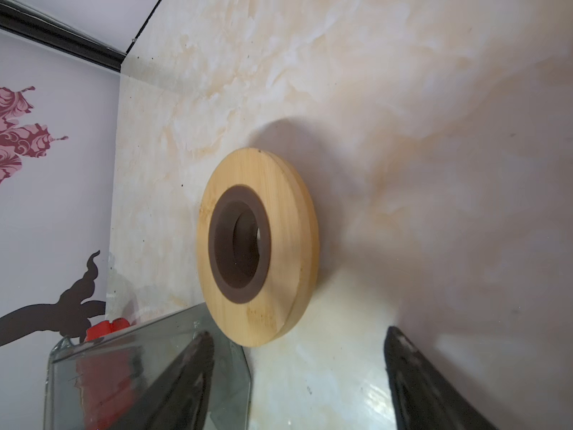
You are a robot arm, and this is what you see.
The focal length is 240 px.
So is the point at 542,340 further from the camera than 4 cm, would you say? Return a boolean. True
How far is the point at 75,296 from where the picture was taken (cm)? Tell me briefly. 54.8 cm, roughly.
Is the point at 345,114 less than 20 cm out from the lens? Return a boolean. True
